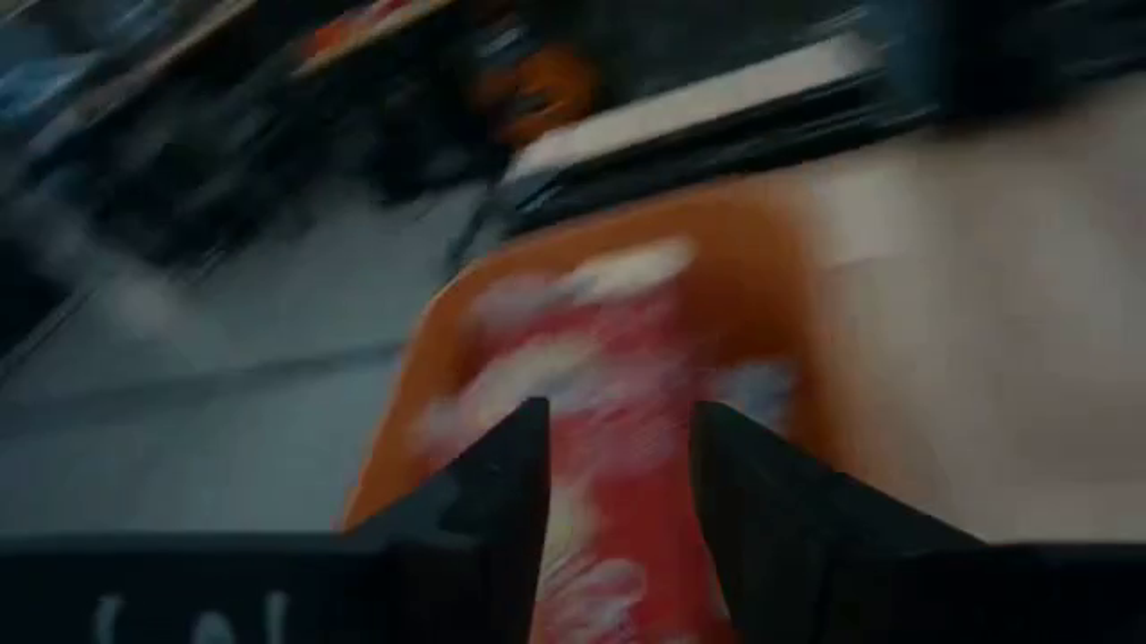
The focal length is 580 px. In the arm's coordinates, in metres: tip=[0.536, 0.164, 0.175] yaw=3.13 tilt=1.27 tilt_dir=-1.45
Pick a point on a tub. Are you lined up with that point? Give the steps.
Tub: at (430, 374)
Going straight down, the gripper lands: below the image
Offset right in the image ≈ -0.105 m
Offset up in the image ≈ 0.112 m
Image right, in the arm's axes = (cos(yaw), sin(yaw)) = (cos(3.13), sin(3.13)) = (-1.000, 0.012)
Image up, in the arm's axes = (-sin(yaw), cos(yaw)) = (-0.012, -1.000)
Move = offset right · image right + offset up · image up = -0.105 · (-1.000, 0.012) + 0.112 · (-0.012, -1.000) = (0.104, -0.113) m
New position = tip + move = (0.536, 0.164) + (0.104, -0.113) = (0.640, 0.051) m
Length of the move = √(0.104² + (-0.113)²) = 0.154 m
Lined up (within 0.02 m)? 0.154 ≥ 0.02, so no
